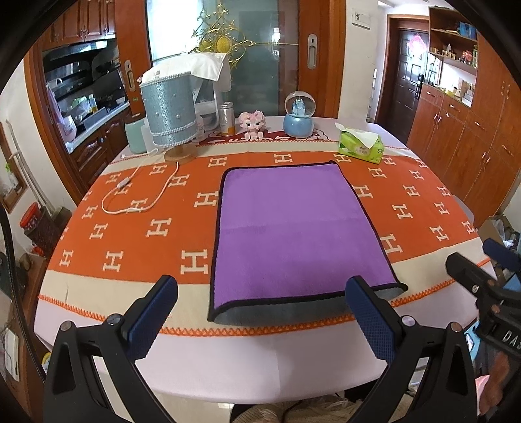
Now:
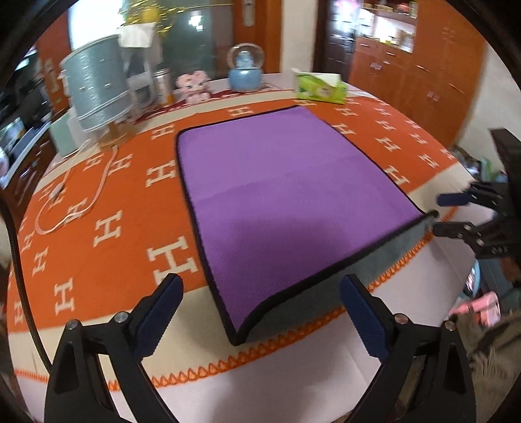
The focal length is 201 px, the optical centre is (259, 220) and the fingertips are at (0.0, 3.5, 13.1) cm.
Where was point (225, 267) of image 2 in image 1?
[223, 276]
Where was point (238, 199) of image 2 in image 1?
[249, 235]
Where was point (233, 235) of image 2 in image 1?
[236, 258]
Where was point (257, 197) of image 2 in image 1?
[262, 236]
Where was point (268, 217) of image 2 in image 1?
[263, 252]
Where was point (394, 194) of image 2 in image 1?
[377, 260]
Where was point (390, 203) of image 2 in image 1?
[366, 266]
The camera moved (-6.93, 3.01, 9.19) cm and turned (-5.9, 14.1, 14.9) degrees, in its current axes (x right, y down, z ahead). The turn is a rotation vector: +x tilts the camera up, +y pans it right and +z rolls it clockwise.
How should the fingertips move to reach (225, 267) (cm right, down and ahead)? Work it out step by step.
Match in image 1: (223, 276)
Lens distortion: small
Corrected for the turn = (223, 276) rotated by (5.9, -14.1, -14.9) degrees = (185, 272)
Disparity in x = 185 - 225 = -40 px
Pixels from centre = 185 - 259 = -74 px
Depth = (focal length · move right - pixels from centre · move ahead) / disparity = (201 · (-6.93) - (-74) · 9.19) / (-40) = (-1392.93 - (-680.06)) / (-40) = -712.87 / (-40) = 17.8 cm
Right of the camera = (x - centre x) · depth / focal length = (225 - 259) · 17.8 / 201 = -3.0 cm
Down from the camera = (y - centre y) · depth / focal length = (267 - 220) · 17.8 / 201 = 4.2 cm
From the fingertips = (right, down, depth) - fingertips = (-3.0, 4.2, 17.8) - (0.0, 3.5, 13.1) = (-3.0, 0.7, 4.7) cm
Between the fingers? no
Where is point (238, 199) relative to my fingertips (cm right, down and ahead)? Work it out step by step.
Match in image 1: (249, 235)
Lens distortion: small
Corrected for the turn = (249, 235) rotated by (5.9, -14.1, -14.9) degrees = (200, 223)
Disparity in x = 200 - 238 = -38 px
Pixels from centre = 200 - 259 = -59 px
Depth = (focal length · move right - pixels from centre · move ahead) / disparity = (201 · (-6.93) - (-59) · 9.19) / (-38) = (-1392.93 - (-542.21)) / (-38) = -850.72 / (-38) = 22.4 cm
Right of the camera = (x - centre x) · depth / focal length = (238 - 259) · 22.4 / 201 = -2.3 cm
Down from the camera = (y - centre y) · depth / focal length = (199 - 220) · 22.4 / 201 = -2.3 cm
From the fingertips = (right, down, depth) - fingertips = (-2.3, -2.3, 22.4) - (0.0, 3.5, 13.1) = (-2.3, -5.8, 9.3) cm
Between the fingers? no
